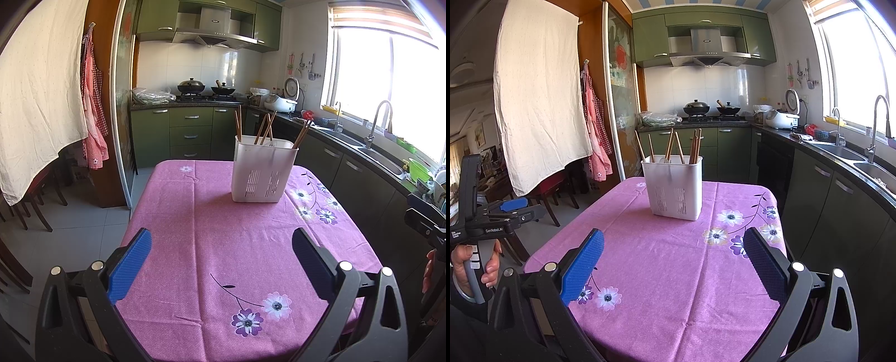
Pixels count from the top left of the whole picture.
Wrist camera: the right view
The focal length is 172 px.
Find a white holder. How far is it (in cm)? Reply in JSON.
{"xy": [676, 189], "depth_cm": 41.2}
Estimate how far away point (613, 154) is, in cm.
139.0
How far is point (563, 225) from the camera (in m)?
1.60
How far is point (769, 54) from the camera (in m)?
1.39
